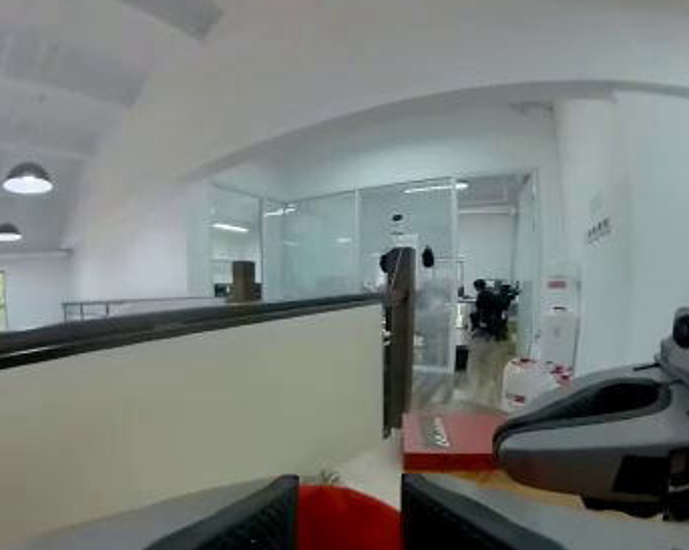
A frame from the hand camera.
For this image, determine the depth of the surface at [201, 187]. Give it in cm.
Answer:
324.0
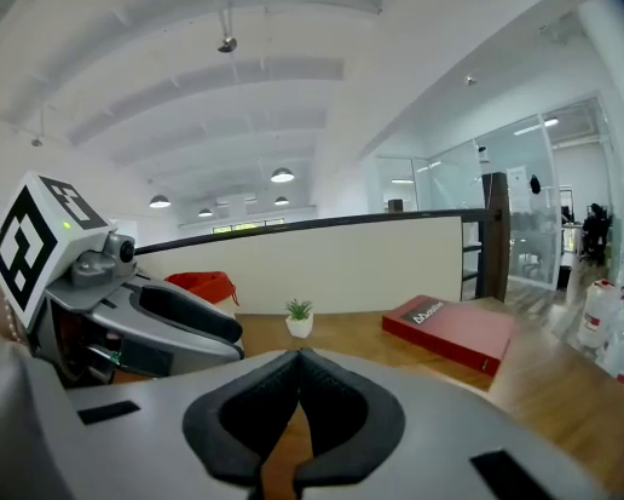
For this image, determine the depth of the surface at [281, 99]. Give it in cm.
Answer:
290.9
